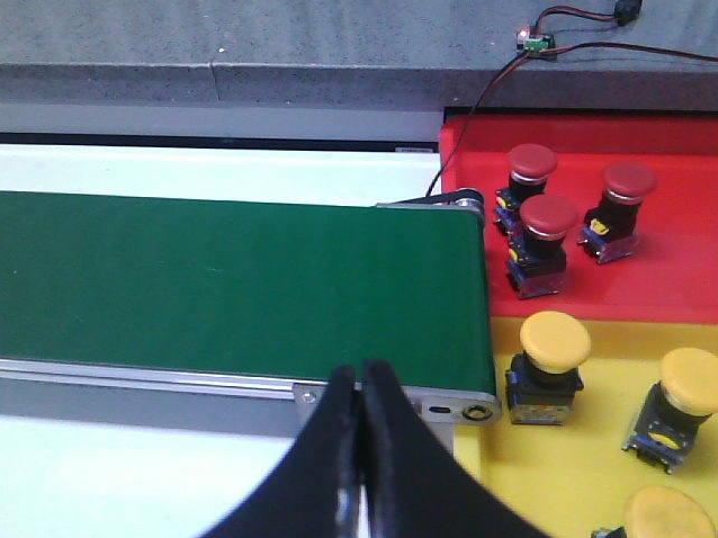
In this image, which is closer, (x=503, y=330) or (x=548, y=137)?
(x=503, y=330)

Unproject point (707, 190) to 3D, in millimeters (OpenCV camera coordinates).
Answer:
(315, -71, 506)

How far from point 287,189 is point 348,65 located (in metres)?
0.127

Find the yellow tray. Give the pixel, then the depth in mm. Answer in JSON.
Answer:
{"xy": [550, 462], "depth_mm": 339}

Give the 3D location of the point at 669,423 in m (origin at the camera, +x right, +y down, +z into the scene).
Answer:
(0.169, 0.084, 0.309)

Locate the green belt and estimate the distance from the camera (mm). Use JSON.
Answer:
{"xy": [224, 280], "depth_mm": 358}

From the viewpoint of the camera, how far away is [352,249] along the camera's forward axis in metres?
0.376

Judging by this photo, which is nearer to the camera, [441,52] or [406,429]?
[406,429]

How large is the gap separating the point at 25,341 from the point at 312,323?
0.551 ft

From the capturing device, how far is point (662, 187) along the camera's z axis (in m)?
0.511

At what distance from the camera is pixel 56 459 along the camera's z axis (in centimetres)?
35.3

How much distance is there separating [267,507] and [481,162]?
514 mm

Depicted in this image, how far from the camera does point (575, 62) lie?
1.602 ft

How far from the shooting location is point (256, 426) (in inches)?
14.23

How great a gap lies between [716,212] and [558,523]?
324mm

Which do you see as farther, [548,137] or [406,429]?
[548,137]

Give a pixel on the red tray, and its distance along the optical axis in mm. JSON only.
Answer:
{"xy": [663, 280], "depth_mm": 433}

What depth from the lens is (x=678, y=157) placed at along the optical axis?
0.539 meters

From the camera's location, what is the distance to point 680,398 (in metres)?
0.286

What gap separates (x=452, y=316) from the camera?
0.333m
